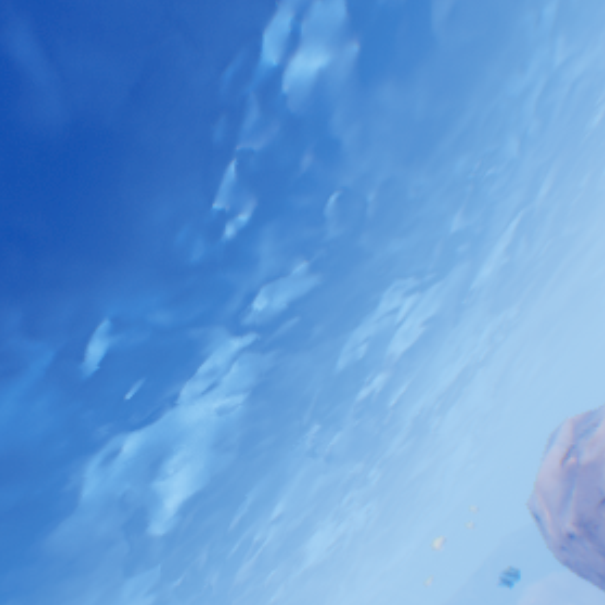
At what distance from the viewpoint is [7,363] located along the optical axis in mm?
10867

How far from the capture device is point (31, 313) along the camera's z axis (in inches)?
425

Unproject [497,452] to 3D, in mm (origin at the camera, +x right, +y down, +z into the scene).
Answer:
(19325, 15681, 72239)

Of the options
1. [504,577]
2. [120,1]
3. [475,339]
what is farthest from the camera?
[475,339]

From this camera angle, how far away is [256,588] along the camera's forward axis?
100 ft

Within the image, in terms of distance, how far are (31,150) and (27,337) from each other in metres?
3.12

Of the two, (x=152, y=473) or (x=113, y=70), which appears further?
(x=152, y=473)

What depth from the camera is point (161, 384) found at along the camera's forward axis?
49.2 feet

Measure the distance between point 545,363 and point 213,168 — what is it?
173ft

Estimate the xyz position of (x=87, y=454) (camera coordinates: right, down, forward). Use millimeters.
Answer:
(-4613, 3255, 14033)

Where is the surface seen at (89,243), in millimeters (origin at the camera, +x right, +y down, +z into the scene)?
(-3475, -894, 11152)

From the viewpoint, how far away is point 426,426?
38793 mm

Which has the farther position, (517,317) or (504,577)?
(517,317)

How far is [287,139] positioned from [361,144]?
9.49ft

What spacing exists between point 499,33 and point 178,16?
1119 cm

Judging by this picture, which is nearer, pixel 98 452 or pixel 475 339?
pixel 98 452

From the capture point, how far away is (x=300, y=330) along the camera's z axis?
19287mm

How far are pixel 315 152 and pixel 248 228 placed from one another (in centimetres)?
213

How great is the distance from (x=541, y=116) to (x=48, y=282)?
19.2m

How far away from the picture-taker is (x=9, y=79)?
28.6ft

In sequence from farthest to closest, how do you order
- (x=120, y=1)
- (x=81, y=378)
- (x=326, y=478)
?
(x=326, y=478) > (x=81, y=378) > (x=120, y=1)

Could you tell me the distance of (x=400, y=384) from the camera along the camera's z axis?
30076 millimetres

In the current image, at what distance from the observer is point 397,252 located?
71.6 feet
